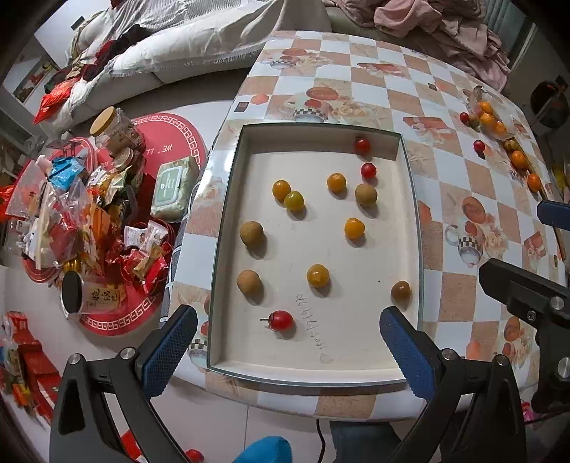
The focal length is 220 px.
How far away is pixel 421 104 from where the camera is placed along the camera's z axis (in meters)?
0.283

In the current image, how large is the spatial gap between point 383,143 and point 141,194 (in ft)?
1.717

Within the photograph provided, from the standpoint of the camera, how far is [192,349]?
222 mm

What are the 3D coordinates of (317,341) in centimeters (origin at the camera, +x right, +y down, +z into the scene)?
(3.2, 10.2, 21.1)

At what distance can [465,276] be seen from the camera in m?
0.215

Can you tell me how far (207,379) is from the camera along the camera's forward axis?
0.695 feet

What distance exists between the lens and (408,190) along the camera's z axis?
22.4cm

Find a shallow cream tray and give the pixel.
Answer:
(413, 214)

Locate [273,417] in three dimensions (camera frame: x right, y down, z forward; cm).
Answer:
(-5.4, 68.0, 66.1)

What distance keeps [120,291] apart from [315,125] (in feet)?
1.868

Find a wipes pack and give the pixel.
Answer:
[173, 187]

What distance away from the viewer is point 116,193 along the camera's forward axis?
419 mm

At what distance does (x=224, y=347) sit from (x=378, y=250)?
202 mm

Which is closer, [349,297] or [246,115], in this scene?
[349,297]

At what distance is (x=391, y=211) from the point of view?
0.240 m

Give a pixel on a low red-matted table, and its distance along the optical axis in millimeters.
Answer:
(155, 142), 558 millimeters

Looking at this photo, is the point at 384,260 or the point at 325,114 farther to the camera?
the point at 325,114

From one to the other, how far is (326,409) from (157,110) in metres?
1.642

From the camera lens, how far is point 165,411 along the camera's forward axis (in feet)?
2.224

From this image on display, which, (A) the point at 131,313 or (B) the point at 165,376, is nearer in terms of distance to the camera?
(B) the point at 165,376
